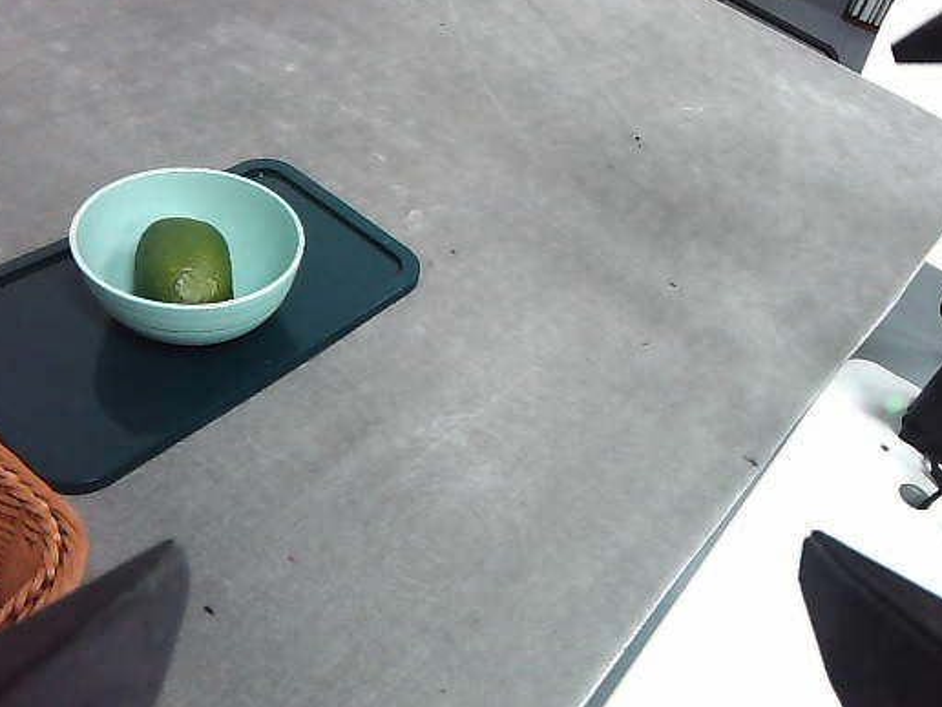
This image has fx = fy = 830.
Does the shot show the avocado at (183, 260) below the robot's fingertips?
no
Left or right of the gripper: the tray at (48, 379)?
left
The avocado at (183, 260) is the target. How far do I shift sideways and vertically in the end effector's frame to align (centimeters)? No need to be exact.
18 centimeters to the left, 4 centimeters down
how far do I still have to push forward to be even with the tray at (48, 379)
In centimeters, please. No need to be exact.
about 31 centimeters
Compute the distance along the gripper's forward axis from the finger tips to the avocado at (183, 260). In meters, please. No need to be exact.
about 0.35 meters
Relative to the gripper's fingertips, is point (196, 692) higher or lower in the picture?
lower
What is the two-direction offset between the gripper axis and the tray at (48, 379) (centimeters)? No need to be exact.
24 centimeters to the left, 9 centimeters down
